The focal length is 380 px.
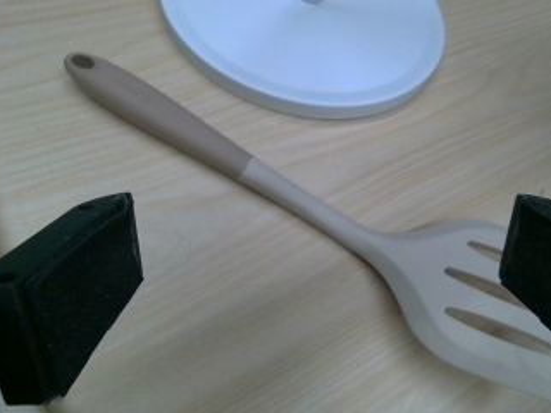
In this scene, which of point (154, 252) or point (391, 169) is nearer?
point (154, 252)

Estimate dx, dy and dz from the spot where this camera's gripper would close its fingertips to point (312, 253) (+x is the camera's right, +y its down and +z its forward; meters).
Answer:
(0.004, 0.017, 0.081)

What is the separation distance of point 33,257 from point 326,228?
0.15 metres

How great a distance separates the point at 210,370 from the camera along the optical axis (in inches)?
6.43

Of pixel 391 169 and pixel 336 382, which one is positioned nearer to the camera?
pixel 336 382

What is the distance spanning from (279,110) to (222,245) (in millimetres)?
93

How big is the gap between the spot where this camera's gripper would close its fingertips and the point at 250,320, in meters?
0.08

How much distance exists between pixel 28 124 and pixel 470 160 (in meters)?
0.26

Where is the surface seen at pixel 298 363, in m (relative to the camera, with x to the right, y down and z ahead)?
(0.011, 0.072, 0.169)

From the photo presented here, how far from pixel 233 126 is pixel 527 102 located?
0.732 feet

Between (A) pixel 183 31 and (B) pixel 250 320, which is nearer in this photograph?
(B) pixel 250 320

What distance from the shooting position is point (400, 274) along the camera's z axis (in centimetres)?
18.0

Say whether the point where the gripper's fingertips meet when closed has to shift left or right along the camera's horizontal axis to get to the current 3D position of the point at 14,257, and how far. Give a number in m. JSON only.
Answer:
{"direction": "left", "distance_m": 0.061}

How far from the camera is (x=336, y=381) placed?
16.8cm

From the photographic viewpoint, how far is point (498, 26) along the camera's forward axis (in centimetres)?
30.9

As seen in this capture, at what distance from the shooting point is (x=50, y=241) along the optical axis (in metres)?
0.07

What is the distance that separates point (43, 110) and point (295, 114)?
14.0 cm

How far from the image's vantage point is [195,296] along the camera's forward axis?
17.6cm

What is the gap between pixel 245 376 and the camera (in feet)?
0.54

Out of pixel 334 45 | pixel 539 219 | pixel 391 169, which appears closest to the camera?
pixel 539 219

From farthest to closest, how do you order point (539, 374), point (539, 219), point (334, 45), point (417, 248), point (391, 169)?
point (334, 45)
point (391, 169)
point (417, 248)
point (539, 374)
point (539, 219)

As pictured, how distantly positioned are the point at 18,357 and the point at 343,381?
0.14 metres

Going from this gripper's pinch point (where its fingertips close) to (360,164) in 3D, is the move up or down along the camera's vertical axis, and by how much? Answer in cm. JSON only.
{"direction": "up", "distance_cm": 3.3}

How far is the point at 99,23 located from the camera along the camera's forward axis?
0.795 ft

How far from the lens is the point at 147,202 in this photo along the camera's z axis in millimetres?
194

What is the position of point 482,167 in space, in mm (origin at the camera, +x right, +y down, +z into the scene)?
(135, -25, 236)

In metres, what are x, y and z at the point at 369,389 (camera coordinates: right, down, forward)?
(0.043, 0.084, 0.168)
